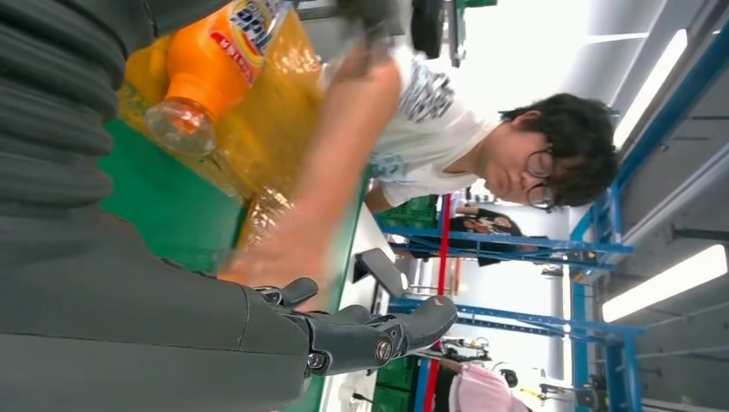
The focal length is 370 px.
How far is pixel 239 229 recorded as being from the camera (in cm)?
43.9

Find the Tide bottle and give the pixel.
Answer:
[202, 65]
